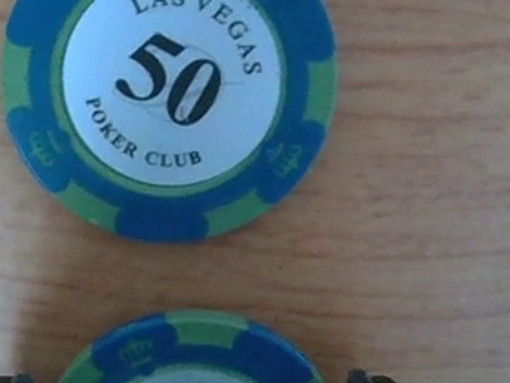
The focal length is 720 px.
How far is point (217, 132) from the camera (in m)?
0.09
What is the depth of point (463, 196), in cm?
9.2
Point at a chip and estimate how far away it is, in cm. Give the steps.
Location: (170, 66)
Edge pixels: (2, 73), (336, 73)
Apparent size = 336 − 2 = 334 px
Actual size ≈ 3.9 cm
Depth = focal length × actual size / apparent size = 720 × 3.9 / 334 = 8.4 cm
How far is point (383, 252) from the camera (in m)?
0.09
